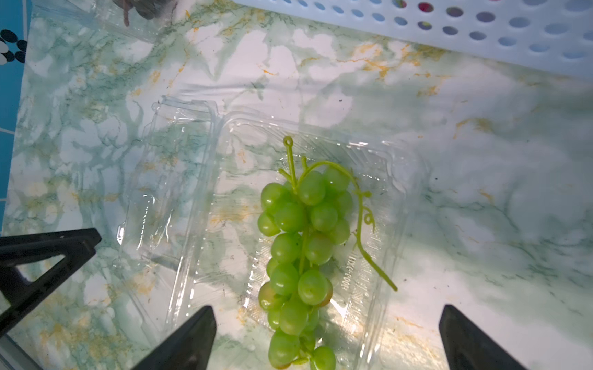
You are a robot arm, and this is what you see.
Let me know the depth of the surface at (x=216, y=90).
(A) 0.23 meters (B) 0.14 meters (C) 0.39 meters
A
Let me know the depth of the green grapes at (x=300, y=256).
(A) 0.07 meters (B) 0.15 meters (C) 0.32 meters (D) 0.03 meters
B
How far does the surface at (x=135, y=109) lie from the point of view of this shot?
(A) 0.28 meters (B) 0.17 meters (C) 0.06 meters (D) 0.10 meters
A
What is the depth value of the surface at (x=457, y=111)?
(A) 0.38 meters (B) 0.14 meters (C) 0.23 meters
B
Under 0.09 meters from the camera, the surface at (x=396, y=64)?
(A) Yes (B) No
B
